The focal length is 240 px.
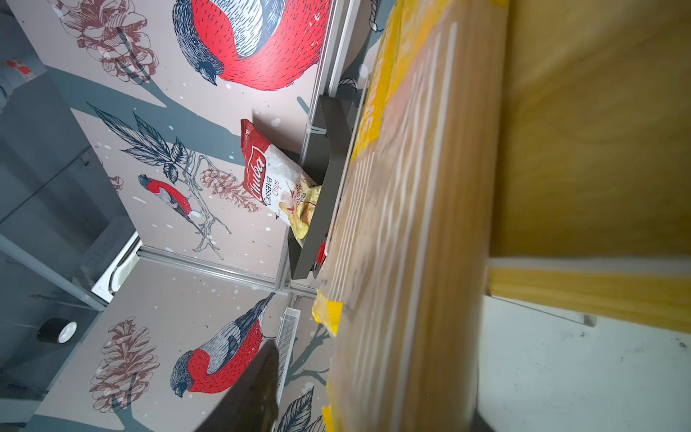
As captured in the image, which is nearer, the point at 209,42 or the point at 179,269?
the point at 209,42

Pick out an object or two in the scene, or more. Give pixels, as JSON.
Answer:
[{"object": "yellow packet", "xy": [411, 225]}]

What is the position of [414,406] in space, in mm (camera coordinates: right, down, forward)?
(16, 42, 56)

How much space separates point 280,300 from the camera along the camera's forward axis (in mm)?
981

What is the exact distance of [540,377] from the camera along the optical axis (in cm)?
35.2

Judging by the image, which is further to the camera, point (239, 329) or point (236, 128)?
point (239, 329)

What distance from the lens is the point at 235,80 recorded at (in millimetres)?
435

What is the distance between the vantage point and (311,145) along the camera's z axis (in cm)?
44.0

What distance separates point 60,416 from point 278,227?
2.425 ft

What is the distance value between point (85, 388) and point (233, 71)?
931mm

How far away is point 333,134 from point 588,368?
427 mm

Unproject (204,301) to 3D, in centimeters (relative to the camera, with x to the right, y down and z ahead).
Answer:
(-51.9, 31.0, 89.8)

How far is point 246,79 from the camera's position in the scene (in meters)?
0.431

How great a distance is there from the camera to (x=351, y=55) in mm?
374

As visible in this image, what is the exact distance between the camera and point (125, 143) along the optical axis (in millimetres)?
581

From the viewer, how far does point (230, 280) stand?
3.159ft

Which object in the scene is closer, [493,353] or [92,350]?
[493,353]

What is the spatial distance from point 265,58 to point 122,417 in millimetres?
969
